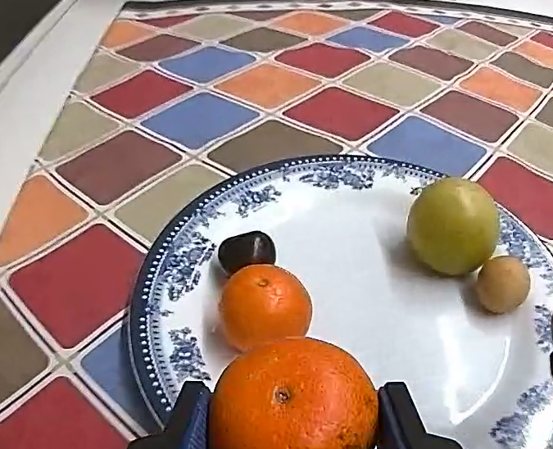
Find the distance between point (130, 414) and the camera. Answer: 19.9 centimetres
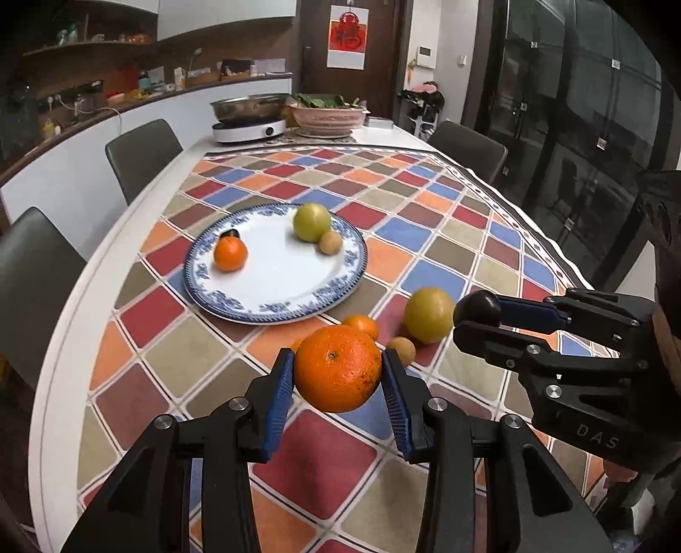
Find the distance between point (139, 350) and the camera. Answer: 20.3 centimetres
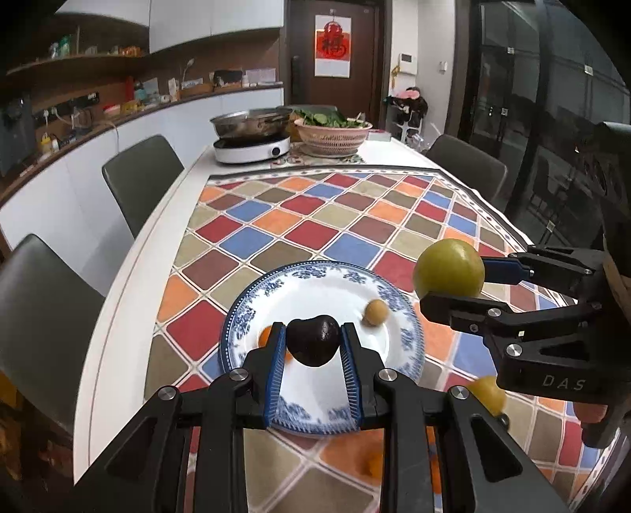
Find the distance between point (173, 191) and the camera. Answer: 55.7 centimetres
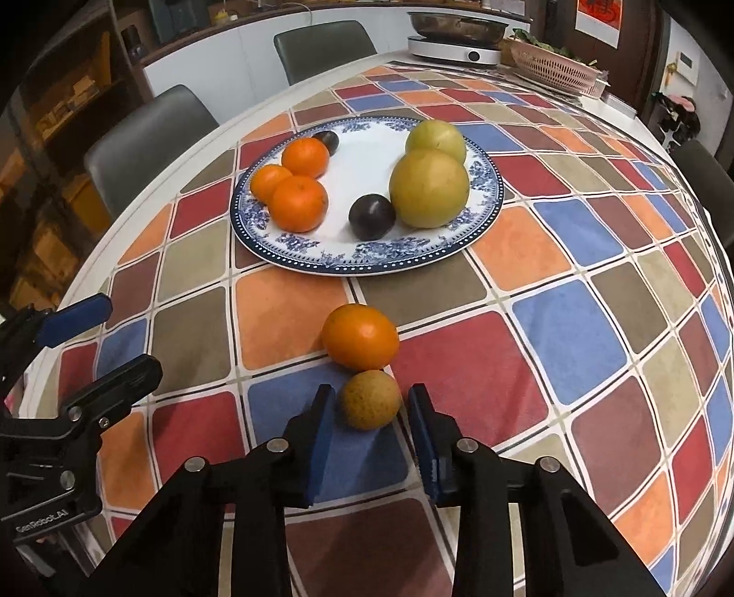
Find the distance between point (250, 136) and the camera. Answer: 29.8 centimetres
